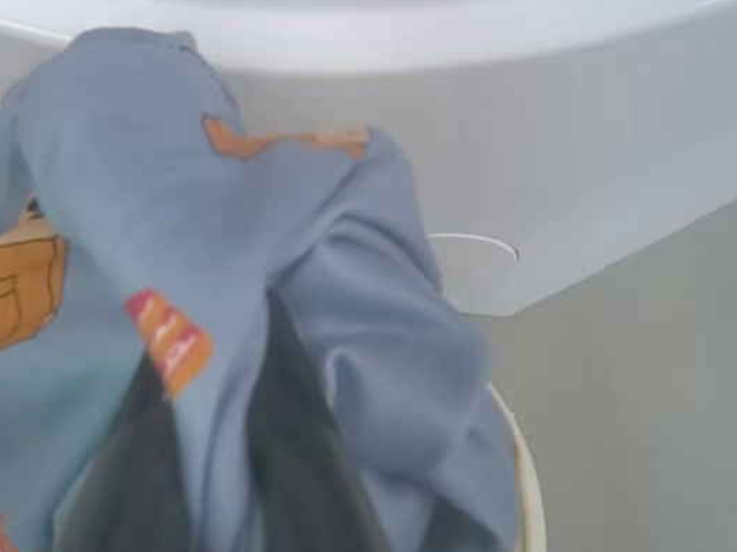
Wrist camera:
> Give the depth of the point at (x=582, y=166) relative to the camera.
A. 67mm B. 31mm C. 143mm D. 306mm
D.
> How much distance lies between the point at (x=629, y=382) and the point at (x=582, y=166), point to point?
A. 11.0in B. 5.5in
A.
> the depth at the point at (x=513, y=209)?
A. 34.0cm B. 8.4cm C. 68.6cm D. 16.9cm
A.
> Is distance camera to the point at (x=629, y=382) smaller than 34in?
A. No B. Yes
B.
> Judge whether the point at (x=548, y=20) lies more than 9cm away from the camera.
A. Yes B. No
A.
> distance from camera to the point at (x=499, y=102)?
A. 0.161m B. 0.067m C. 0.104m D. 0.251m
D.
